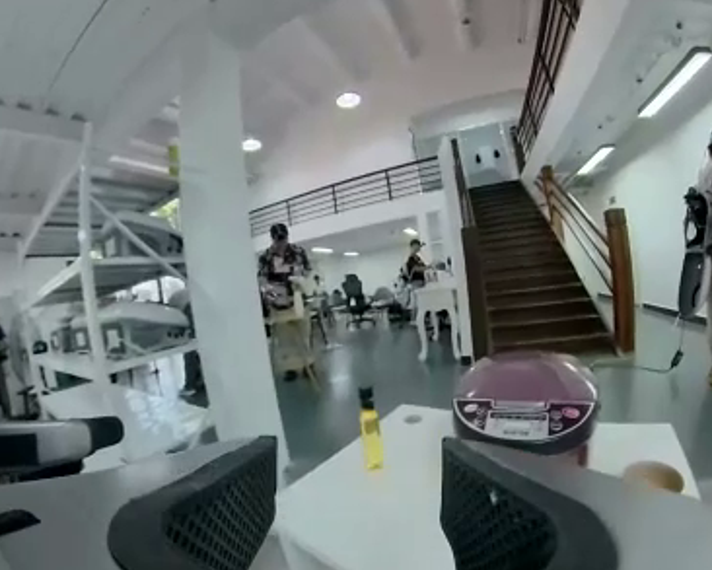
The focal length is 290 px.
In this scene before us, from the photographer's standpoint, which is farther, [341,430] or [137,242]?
[341,430]

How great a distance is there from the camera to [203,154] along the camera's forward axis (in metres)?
1.190

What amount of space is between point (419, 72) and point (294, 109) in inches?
132.68

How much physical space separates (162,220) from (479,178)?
7.895 metres

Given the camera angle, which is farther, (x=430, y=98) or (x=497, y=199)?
(x=430, y=98)

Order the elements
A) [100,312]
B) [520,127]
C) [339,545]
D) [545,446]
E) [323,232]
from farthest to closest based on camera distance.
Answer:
[323,232]
[520,127]
[100,312]
[339,545]
[545,446]

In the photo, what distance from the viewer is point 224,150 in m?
1.279

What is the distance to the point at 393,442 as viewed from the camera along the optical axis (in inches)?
28.50

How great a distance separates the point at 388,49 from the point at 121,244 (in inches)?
279.59

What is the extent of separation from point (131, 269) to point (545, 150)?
4738mm

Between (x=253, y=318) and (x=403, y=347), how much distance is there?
281.7 cm

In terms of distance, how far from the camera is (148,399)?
163.6cm

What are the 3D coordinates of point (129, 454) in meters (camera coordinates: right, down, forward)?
(-0.949, 0.699, 0.931)

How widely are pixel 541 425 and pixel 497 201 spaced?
582.6 centimetres

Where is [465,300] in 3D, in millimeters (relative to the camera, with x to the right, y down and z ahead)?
(1027, 141, 2649)

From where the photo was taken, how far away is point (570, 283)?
2.979 m

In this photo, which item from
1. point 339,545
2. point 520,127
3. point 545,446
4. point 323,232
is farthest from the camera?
point 323,232

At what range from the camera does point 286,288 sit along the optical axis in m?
2.639

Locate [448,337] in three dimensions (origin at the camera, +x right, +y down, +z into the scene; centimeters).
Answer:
(126.2, 71.1, 386.6)

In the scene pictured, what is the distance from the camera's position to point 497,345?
2723 millimetres

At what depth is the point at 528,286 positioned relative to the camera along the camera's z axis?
3209 mm

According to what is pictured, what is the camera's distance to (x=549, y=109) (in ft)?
9.538

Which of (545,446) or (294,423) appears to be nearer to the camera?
(545,446)
